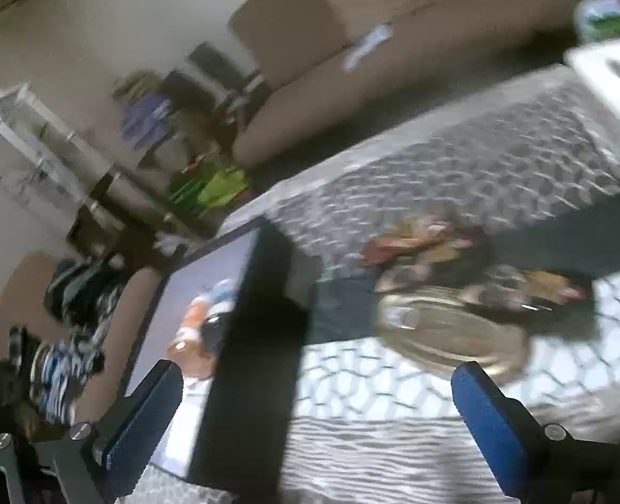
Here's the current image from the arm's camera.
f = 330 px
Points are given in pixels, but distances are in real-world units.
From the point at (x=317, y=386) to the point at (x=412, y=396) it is 11.9cm.
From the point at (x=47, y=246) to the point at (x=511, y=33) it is 216.4cm.
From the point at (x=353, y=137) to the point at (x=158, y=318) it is 90.2cm.
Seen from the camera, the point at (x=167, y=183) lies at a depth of 202.7cm.
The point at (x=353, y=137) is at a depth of 112.5cm.
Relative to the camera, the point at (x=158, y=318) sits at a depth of 53.3cm.
